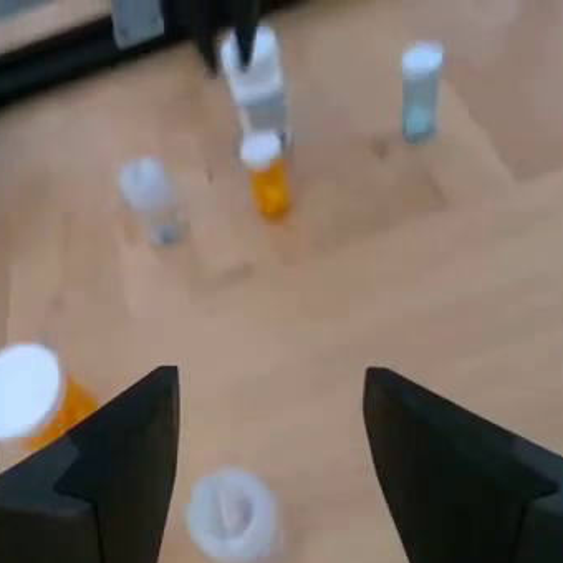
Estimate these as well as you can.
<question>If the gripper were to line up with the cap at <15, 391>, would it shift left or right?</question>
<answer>left</answer>
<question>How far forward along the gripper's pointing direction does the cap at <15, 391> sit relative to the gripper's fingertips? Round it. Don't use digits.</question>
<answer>four inches</answer>
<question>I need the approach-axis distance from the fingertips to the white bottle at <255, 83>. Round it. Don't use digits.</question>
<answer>twelve inches</answer>
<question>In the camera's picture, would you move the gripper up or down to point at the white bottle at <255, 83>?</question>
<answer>up</answer>
